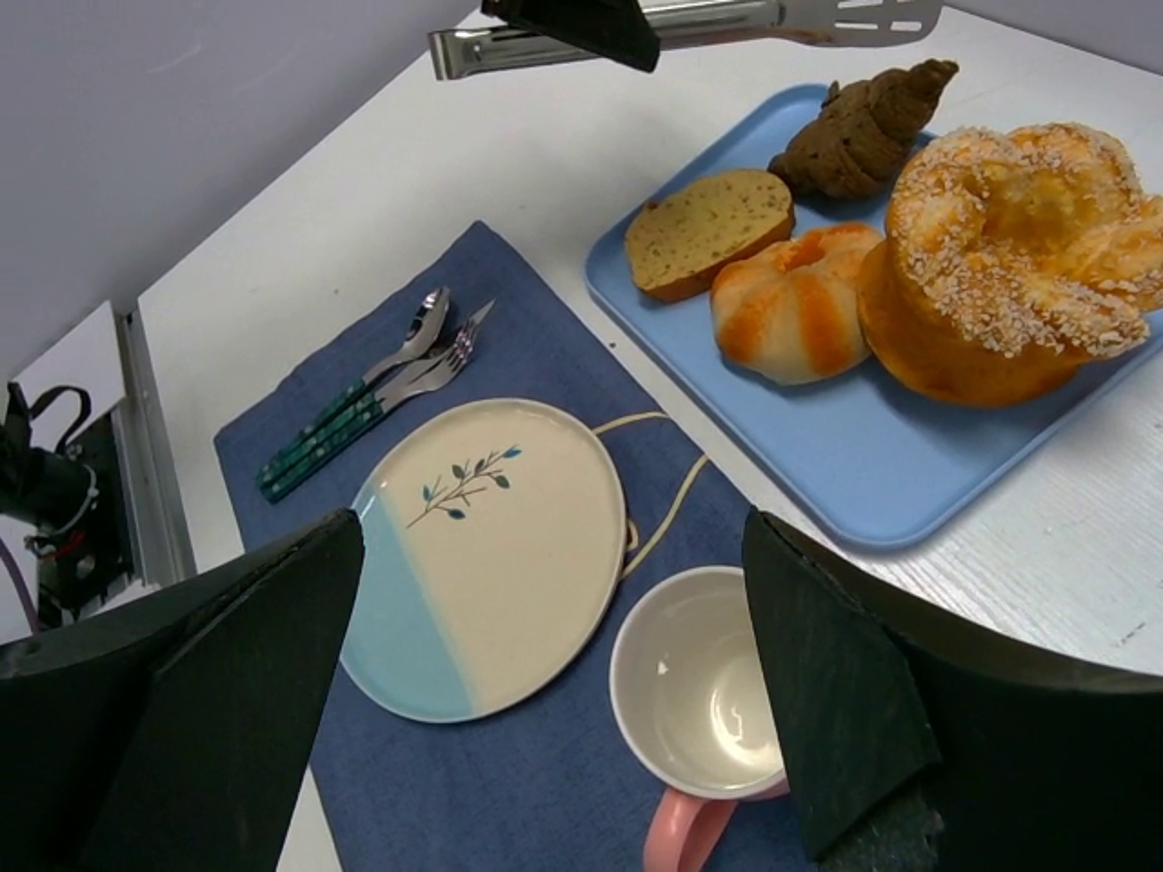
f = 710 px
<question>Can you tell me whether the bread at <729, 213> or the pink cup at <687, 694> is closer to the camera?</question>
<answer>Closer: the pink cup</answer>
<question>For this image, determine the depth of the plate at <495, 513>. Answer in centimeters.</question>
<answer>That's 45.0 cm.</answer>
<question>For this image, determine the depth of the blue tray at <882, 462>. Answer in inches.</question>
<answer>About 14.6 in from the camera.</answer>
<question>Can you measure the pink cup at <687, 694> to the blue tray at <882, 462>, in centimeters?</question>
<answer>Estimated: 16.2 cm.</answer>
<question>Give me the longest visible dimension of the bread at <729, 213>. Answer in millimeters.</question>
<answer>Roughly 110 mm.</answer>
